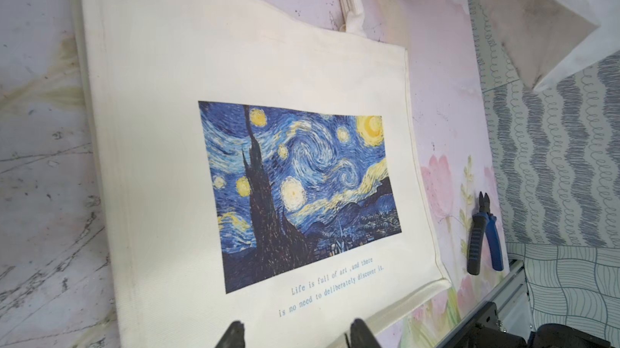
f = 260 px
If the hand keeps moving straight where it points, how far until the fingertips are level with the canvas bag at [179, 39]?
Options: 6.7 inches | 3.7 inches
6.7 inches
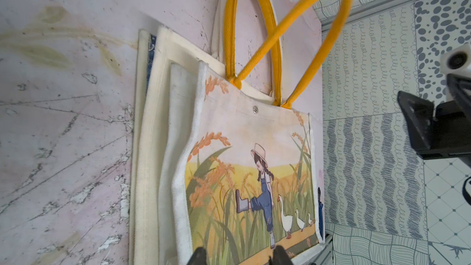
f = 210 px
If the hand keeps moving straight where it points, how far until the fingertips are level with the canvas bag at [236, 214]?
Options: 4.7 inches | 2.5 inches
4.7 inches
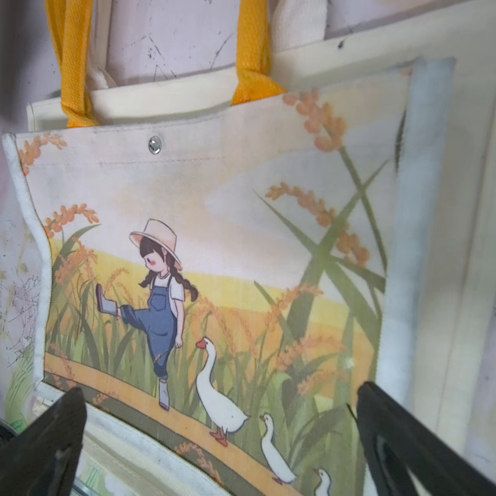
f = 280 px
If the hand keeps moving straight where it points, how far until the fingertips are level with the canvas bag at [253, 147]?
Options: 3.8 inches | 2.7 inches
3.8 inches
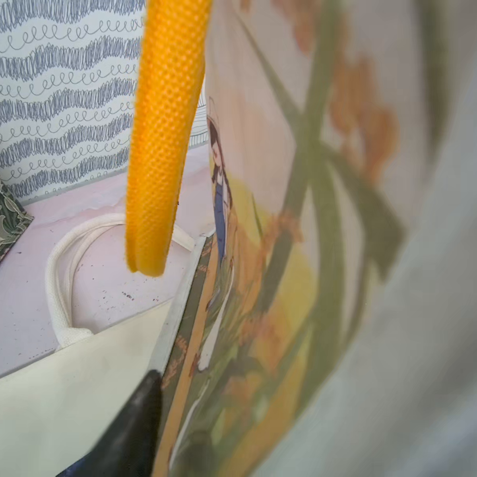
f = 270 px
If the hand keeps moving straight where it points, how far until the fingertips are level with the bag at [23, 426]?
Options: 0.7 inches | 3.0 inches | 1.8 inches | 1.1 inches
3.0 inches
